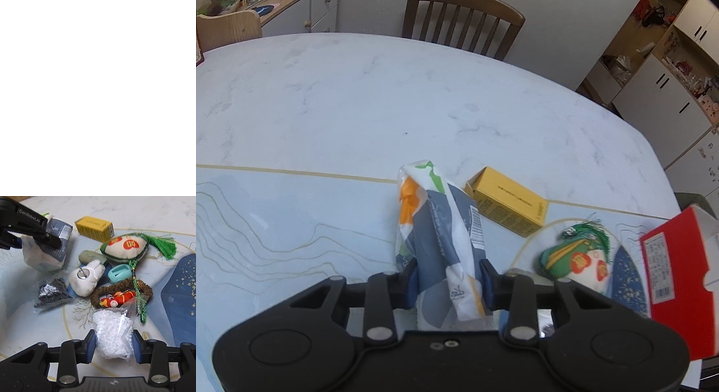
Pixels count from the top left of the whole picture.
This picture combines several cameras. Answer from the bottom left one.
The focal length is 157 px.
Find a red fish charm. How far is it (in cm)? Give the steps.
Location: (118, 299)
Edges: (100, 306), (135, 292)
Span in the image = sqrt((135 - 100)**2 + (306 - 292)**2) = 38 px
True span ~ 4.7 cm
Distance from the camera = focal length * true span / span in the image = 157 * 4.7 / 38 = 19.4 cm
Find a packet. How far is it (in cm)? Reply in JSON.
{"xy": [48, 248], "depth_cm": 21.4}
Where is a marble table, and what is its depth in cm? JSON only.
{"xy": [136, 198], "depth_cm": 37.4}
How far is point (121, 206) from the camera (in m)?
0.357
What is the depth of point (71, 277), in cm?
22.4
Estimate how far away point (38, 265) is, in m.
0.223
